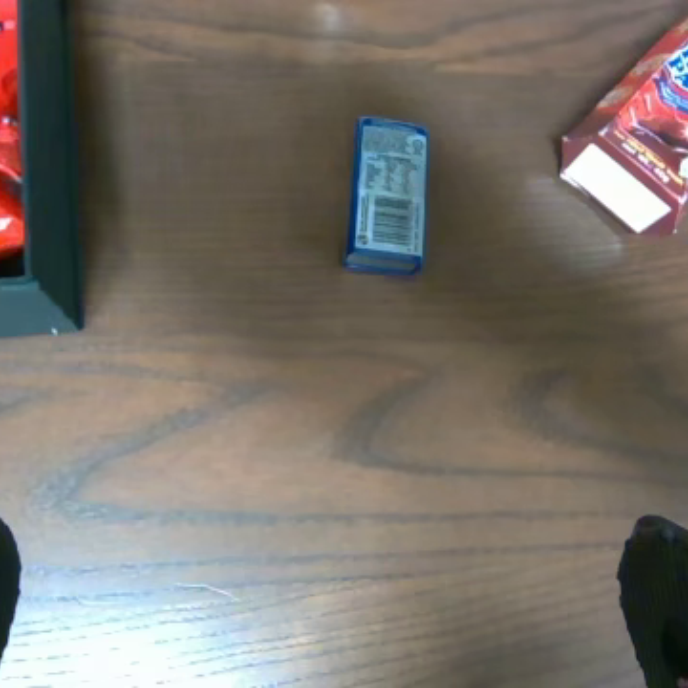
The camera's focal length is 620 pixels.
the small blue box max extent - 79 mm
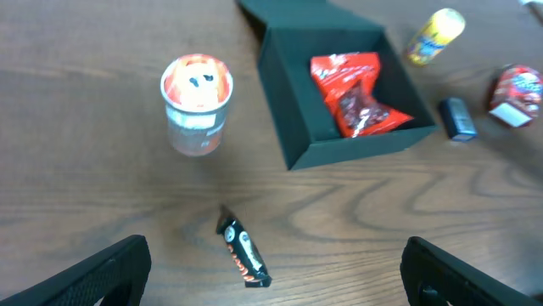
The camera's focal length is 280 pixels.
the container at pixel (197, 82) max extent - 119 mm
